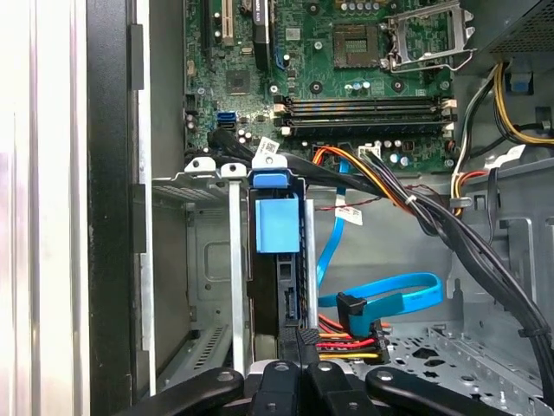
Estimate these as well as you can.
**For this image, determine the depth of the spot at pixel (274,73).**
31.4 centimetres

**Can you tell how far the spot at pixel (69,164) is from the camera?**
33.0 centimetres

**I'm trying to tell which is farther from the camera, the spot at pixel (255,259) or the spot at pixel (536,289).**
the spot at pixel (536,289)

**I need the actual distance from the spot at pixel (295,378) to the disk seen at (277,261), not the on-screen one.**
7.1 centimetres

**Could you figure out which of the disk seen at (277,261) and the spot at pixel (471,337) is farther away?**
the spot at pixel (471,337)

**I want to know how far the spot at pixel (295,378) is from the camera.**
10.7 centimetres

